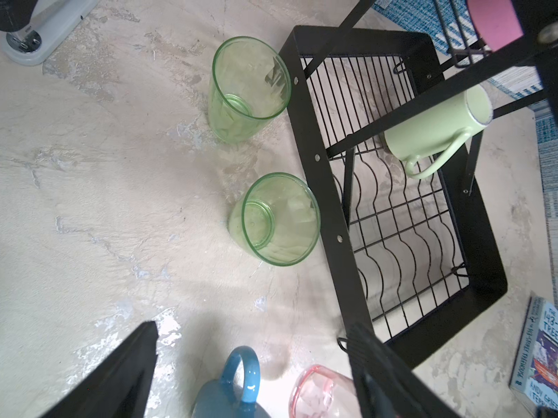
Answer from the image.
Input: Tell me whether the jaws would still fall short of the pale-green mug at x=437, y=131 once pushed 59 cm along their axis.
1: Yes
2: No
Output: 2
Input: do i go right to grab the pale-green mug at x=437, y=131?
1: No
2: Yes
Output: 2
Input: How far is the dish rack at x=414, y=262 displaced sideways from the gripper fingers?
1: 26 cm to the left
2: 26 cm to the right
Output: 2
